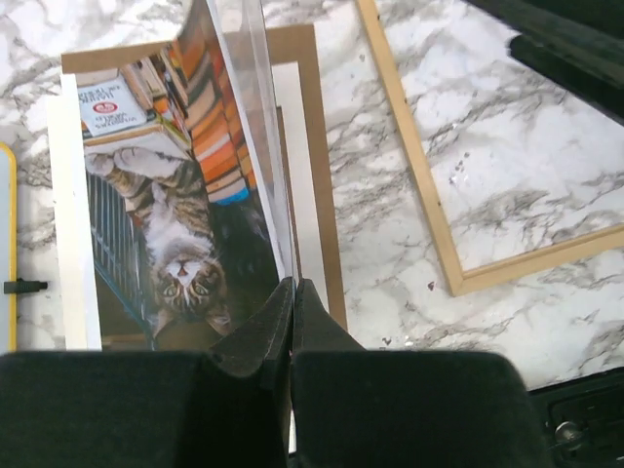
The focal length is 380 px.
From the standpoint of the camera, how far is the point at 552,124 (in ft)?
1.433

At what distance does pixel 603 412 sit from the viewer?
407 mm

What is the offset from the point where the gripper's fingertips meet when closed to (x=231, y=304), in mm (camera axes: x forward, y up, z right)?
(280, -55, -87)

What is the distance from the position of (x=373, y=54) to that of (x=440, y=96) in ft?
0.300

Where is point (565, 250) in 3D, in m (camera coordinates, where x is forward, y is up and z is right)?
(0.425, -0.013, 0.282)

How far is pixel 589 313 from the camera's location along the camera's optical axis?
42.4cm

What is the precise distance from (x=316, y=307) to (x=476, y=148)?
0.396 meters

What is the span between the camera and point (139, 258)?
436mm

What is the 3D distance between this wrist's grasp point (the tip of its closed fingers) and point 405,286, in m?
0.303

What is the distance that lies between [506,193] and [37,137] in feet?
1.817

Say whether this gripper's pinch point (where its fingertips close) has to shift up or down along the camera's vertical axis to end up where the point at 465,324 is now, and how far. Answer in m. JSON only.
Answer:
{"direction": "down", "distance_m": 0.077}

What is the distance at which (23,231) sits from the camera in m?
0.444

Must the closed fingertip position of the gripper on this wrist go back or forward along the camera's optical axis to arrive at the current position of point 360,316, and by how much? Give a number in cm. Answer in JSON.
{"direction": "forward", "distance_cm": 28.1}

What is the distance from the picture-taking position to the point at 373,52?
442 mm

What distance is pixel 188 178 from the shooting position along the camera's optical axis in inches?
17.23

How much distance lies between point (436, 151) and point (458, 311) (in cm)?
18.3

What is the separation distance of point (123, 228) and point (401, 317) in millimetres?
333

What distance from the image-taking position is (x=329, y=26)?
450 millimetres

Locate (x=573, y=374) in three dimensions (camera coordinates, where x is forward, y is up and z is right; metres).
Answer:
(0.420, -0.151, 0.287)

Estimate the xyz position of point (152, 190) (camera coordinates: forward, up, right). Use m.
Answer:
(0.439, 0.056, -0.188)

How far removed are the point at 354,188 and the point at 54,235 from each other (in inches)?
13.98

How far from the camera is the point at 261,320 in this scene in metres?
0.100
